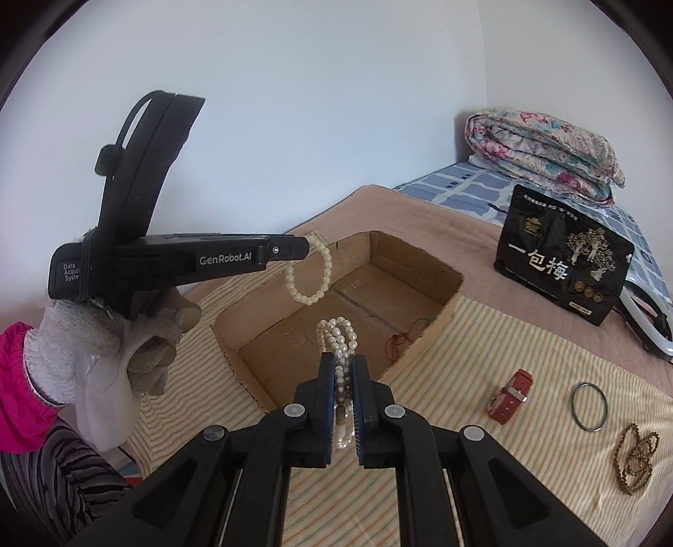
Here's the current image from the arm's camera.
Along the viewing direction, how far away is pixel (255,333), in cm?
31.2 centimeters.

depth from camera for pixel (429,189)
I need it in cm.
70.8 centimeters.

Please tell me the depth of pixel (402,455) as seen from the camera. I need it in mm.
61 millimeters.

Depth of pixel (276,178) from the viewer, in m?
0.468 meters.

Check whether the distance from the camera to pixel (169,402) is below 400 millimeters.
Yes.

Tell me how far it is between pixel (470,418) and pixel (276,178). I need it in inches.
19.9 inches.

